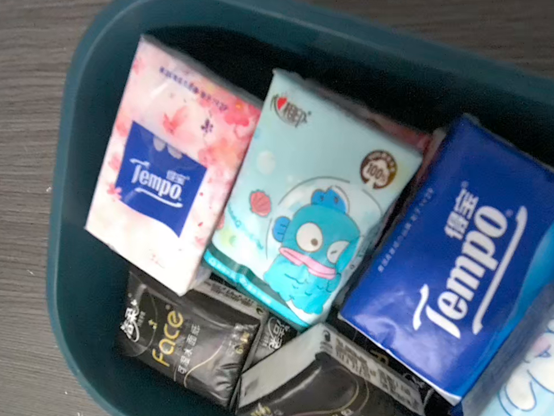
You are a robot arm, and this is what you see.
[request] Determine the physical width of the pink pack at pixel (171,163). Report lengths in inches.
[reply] 1.9 inches
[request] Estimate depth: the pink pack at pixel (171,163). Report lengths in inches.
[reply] 5.3 inches
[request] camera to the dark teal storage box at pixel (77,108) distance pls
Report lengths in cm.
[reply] 13.5 centimeters
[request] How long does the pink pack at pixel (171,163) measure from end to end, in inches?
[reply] 2.9 inches
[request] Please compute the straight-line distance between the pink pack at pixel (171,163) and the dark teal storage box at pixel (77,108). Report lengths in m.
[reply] 0.038 meters
